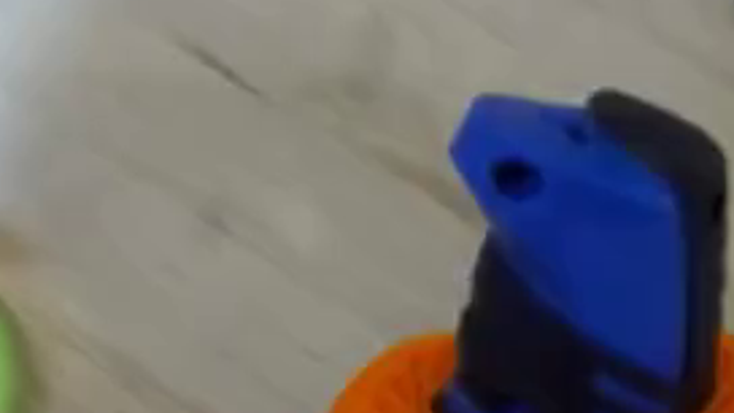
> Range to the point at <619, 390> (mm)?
About 144 mm
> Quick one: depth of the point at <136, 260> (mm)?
About 331 mm
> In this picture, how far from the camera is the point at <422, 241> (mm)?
About 332 mm
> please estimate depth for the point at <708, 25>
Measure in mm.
About 354 mm
